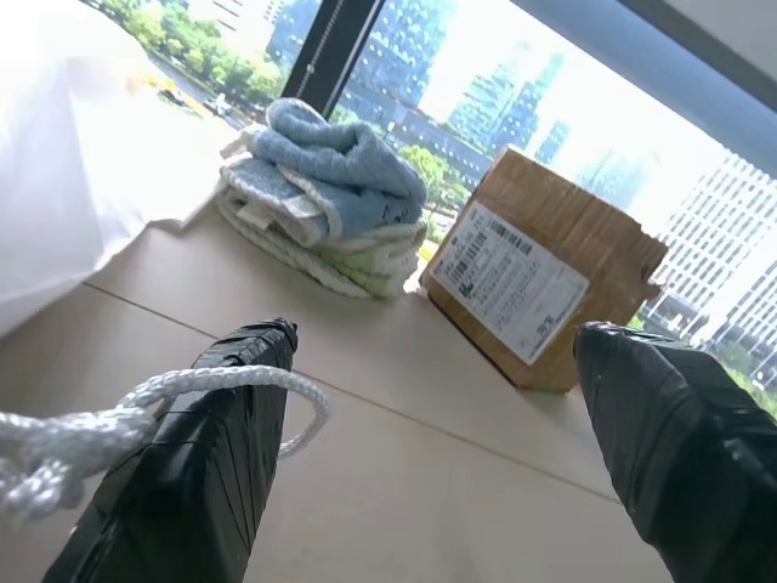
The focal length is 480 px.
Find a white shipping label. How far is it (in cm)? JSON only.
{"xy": [522, 292], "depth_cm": 33.8}
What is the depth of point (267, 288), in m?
0.267
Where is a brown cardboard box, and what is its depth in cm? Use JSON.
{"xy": [538, 260], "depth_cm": 33.4}
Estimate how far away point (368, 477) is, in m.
0.173
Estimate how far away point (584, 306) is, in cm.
32.9
